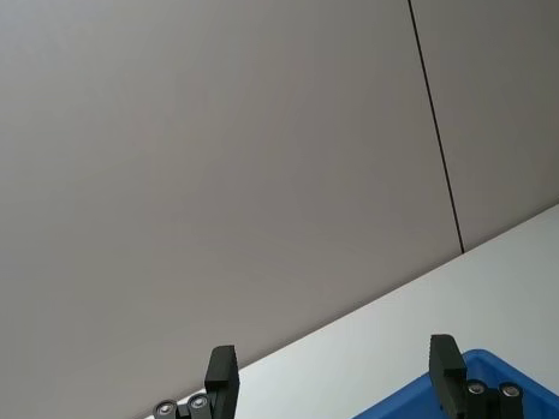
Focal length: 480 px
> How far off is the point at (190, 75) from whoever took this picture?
Maybe 0.503 metres.
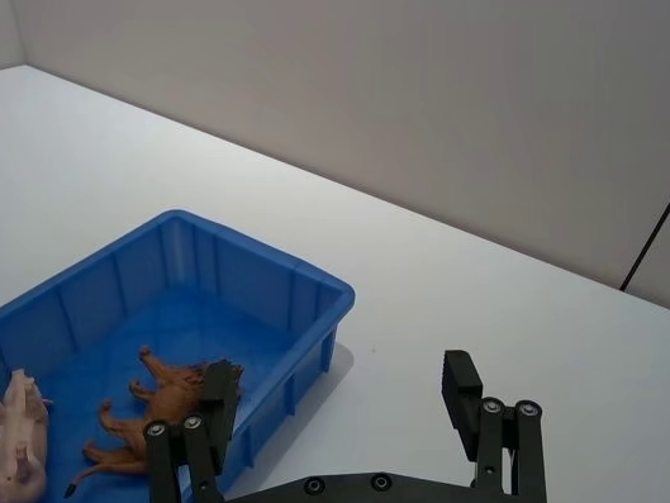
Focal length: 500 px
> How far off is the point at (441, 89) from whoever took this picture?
Maybe 0.511 metres.
